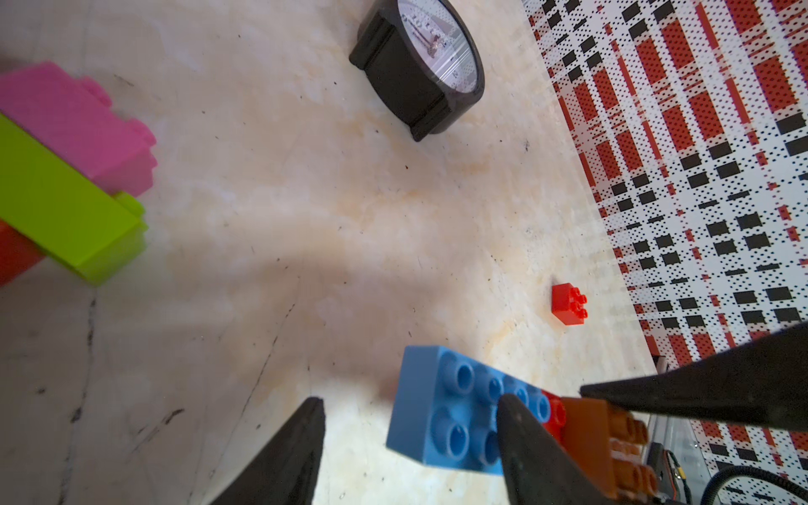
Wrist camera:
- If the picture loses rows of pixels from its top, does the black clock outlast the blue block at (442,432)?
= no
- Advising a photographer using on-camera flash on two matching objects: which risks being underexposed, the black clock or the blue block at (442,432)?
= the black clock
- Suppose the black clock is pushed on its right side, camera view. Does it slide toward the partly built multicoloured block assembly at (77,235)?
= yes
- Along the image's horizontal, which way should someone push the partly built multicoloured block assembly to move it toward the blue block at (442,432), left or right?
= right
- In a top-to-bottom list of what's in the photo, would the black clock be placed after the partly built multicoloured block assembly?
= no
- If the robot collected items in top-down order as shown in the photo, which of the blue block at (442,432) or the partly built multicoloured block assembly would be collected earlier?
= the partly built multicoloured block assembly
